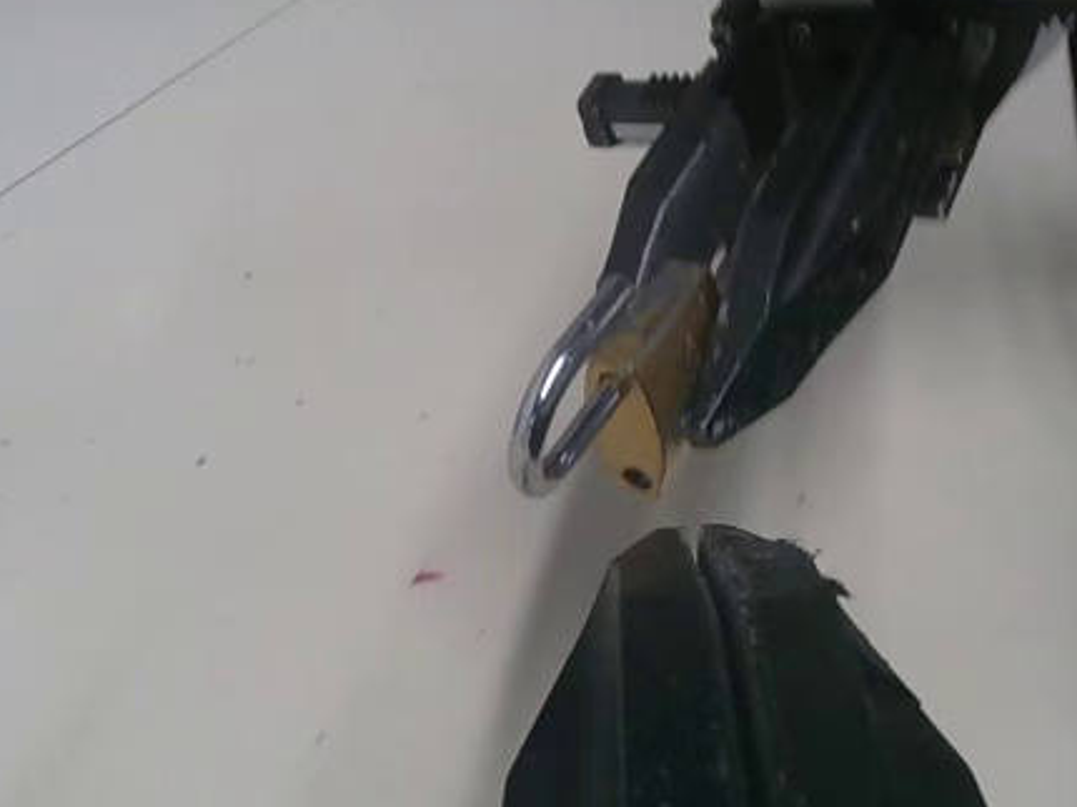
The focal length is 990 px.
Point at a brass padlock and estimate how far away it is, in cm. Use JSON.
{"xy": [652, 354], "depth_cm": 12.4}
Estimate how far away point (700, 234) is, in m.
0.15
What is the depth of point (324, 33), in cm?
44.9
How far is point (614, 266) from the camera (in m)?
0.14
